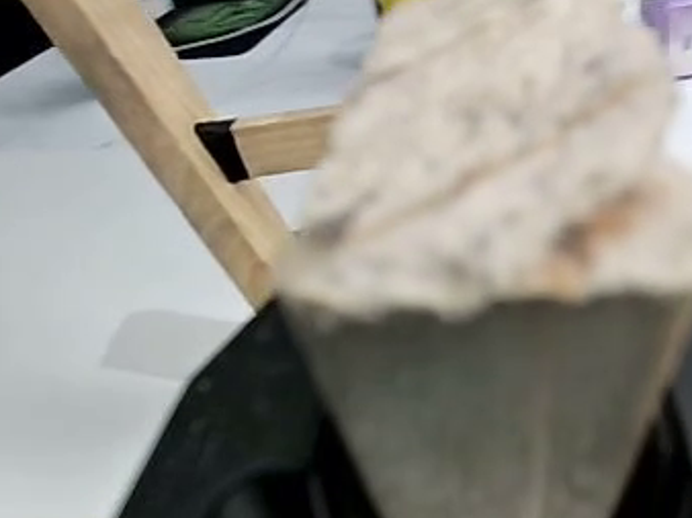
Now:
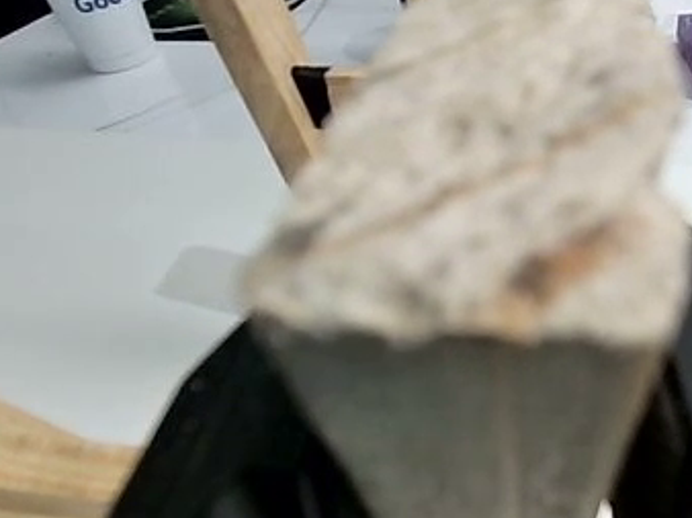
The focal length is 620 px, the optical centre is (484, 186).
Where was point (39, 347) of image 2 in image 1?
[34, 346]
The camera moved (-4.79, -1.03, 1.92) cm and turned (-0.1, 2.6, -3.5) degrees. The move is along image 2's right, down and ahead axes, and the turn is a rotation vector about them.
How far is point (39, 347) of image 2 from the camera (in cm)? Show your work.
Same point in image 1: (34, 346)
Lens distortion: small
Without the rotation = (34, 346) rotated by (0.1, -2.6, 3.5) degrees = (-20, 321)
Shift in x = -20 - 39 = -59 px
Pixels from centre = -20 - 484 = -504 px
Depth = (focal length * move right - pixels from centre * move ahead) / shift = (620 * (-4.79) - (-504) * 1.92) / (-59) = (-2969.8 - (-967.68)) / (-59) = -2002.12 / (-59) = 33.9 cm
